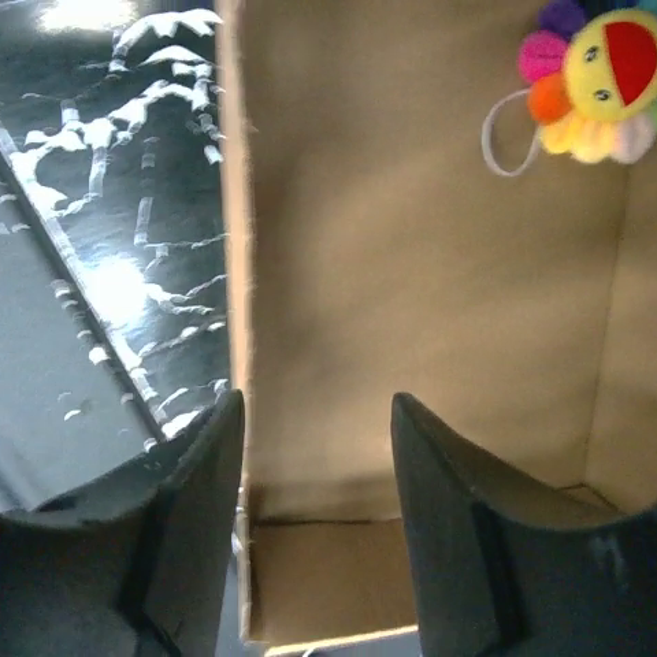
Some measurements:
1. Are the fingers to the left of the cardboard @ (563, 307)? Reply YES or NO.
YES
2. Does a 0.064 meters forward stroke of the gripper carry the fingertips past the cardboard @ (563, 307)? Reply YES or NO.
NO
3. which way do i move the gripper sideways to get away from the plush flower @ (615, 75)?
left
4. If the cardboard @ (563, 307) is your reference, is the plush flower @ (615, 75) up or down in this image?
up
